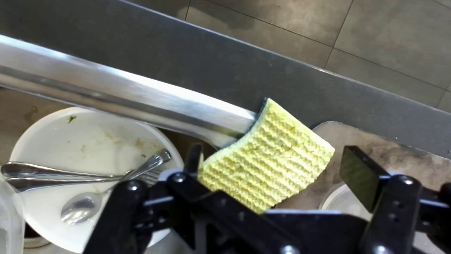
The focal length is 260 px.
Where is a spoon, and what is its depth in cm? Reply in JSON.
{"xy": [82, 208], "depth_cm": 34.0}
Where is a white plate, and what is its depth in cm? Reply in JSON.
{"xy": [70, 152], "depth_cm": 32.6}
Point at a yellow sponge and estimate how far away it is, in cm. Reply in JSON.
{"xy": [266, 159], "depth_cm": 20.3}
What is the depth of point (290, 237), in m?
0.07
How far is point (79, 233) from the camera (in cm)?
35.4
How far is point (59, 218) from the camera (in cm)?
34.4
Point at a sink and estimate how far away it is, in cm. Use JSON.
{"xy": [141, 97], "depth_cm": 19.6}
